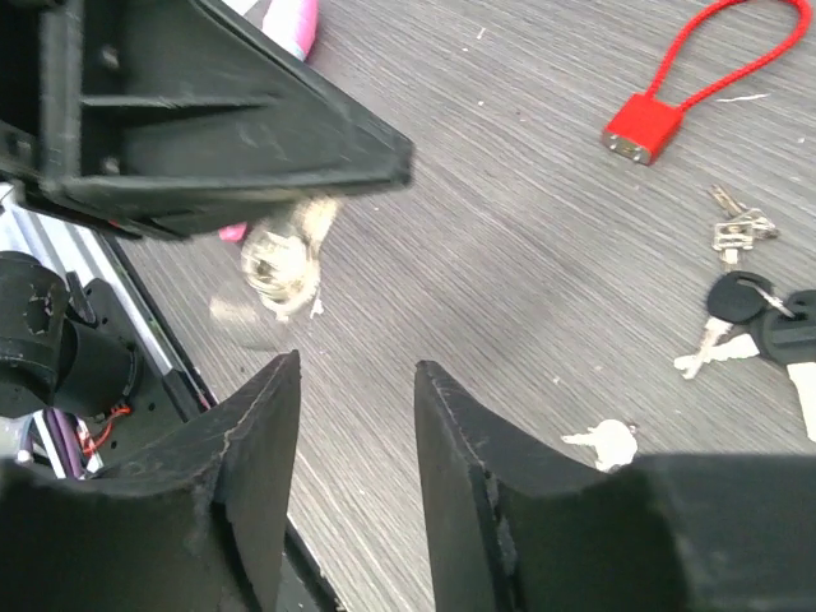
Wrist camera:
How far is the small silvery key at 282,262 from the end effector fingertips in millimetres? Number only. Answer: 34
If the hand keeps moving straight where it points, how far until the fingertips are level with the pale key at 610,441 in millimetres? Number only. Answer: 46
